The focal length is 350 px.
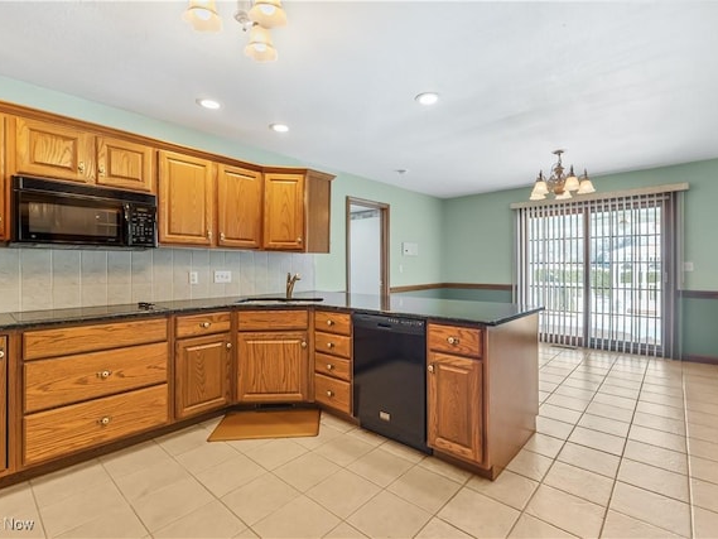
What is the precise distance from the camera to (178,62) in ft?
7.08

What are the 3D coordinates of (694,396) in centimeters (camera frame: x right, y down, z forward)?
(297, 113, 306)

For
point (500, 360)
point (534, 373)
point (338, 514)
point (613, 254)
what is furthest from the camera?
point (613, 254)

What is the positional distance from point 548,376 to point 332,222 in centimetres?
295

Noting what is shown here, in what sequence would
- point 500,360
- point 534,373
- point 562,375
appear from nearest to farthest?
point 500,360 → point 534,373 → point 562,375

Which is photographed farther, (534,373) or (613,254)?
(613,254)

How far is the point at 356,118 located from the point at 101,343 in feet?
7.96

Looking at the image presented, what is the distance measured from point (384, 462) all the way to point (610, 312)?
410cm

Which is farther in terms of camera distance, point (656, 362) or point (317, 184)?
point (656, 362)

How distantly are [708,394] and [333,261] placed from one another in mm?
3869

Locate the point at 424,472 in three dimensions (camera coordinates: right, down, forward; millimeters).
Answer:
(384, 1183, 2052)

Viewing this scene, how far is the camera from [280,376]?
2830 millimetres

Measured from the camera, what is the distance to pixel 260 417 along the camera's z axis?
2.80m

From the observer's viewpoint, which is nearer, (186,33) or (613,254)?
(186,33)

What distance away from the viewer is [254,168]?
10.7 feet

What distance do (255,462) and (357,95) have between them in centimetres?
254

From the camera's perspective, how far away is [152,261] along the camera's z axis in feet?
9.59

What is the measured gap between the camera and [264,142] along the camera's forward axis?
11.6 ft

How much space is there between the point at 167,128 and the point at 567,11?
297 cm

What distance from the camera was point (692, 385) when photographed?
131 inches

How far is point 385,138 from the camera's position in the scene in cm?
339

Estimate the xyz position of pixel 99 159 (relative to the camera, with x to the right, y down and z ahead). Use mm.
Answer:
(-1740, -736, 2414)

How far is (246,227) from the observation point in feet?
10.6
